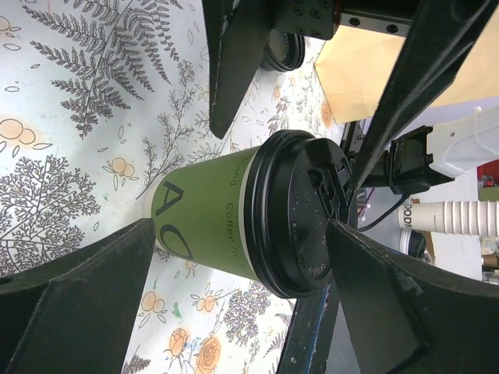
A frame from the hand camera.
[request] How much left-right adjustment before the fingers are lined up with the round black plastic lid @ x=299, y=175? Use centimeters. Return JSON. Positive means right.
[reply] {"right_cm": 2.7}
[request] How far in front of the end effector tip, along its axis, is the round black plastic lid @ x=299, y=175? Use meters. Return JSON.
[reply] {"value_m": 0.013}
